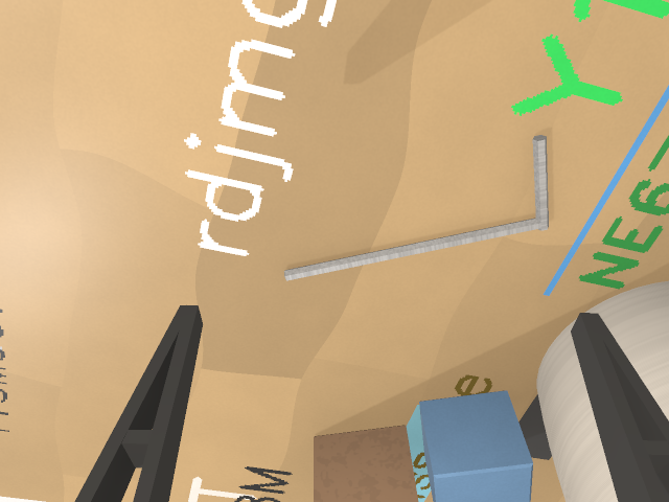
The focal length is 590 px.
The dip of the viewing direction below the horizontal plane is 55 deg.
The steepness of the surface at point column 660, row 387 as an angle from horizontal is 86 deg.
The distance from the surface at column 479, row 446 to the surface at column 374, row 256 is 0.073 meters.
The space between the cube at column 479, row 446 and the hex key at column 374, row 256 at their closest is 0.064 meters.
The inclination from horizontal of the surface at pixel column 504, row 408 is 90 deg.
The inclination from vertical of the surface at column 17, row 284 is 90 deg.
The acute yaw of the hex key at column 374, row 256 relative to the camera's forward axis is 80 deg.
